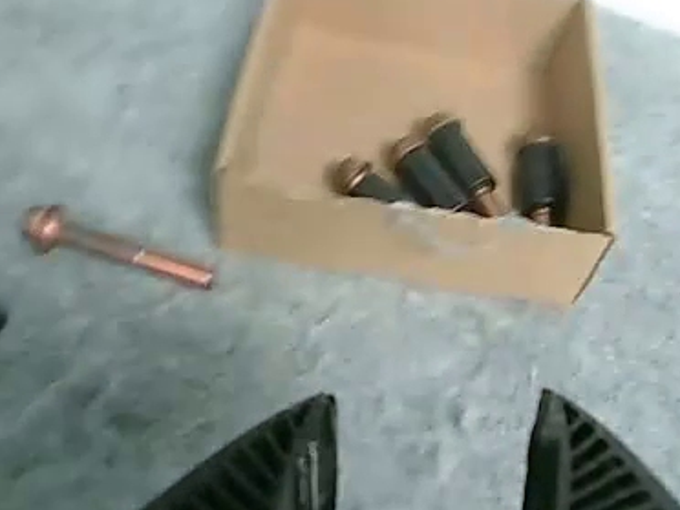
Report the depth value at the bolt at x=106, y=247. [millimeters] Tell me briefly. About 321 mm.
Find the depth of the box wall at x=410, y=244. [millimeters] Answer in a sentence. The camera is 315 mm from the box wall at x=410, y=244.
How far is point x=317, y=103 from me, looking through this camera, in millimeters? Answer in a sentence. That's 385 mm.
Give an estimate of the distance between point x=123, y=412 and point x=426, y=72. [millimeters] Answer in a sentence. That's roughly 220 mm.
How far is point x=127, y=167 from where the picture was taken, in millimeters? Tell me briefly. Roughly 353 mm.
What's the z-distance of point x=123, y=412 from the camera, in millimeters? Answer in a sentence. It's roughly 287 mm from the lens.
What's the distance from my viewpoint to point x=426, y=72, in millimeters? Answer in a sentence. It's roughly 406 mm from the lens.
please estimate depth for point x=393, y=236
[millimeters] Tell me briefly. 312 mm or so.
